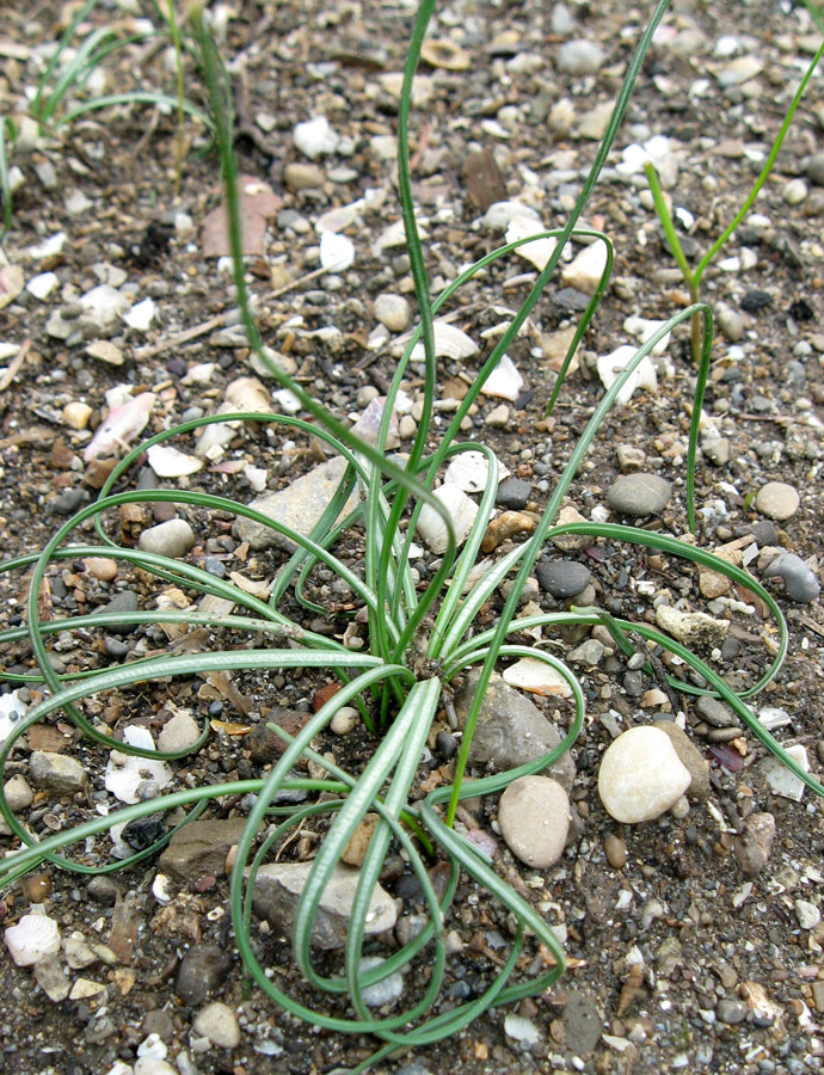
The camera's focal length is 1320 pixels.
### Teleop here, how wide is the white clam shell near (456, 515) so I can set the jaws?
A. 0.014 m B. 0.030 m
A

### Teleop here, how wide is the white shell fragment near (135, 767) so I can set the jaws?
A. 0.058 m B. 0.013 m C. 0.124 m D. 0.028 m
B

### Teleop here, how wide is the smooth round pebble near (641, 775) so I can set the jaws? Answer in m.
0.019 m

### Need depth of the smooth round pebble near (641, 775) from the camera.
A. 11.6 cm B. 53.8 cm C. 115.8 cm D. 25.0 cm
D

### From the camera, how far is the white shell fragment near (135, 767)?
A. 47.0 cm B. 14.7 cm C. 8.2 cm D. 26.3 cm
D

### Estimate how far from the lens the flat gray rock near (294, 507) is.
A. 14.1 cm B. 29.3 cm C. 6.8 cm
B

